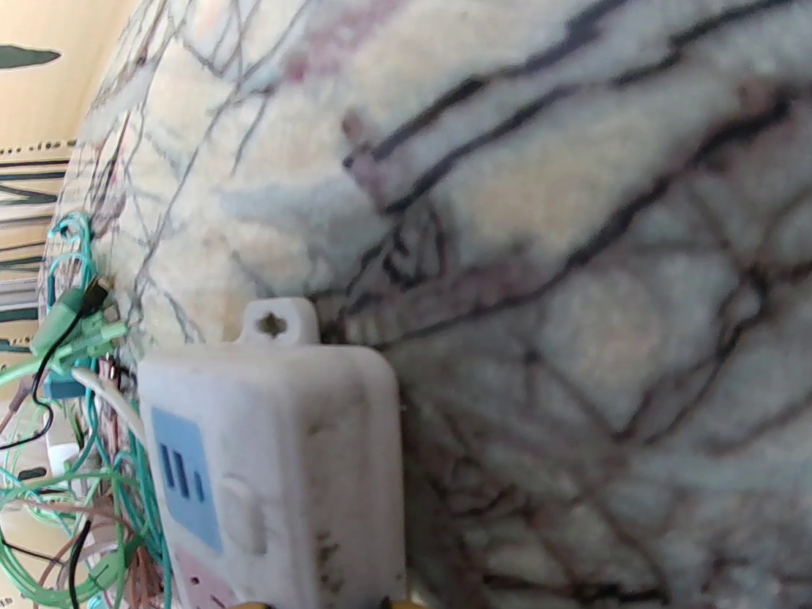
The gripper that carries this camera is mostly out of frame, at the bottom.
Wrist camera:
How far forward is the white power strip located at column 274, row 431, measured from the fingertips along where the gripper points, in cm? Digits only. 0.7
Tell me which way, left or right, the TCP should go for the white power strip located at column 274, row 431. left
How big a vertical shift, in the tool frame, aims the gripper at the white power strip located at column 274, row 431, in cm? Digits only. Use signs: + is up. 3.4
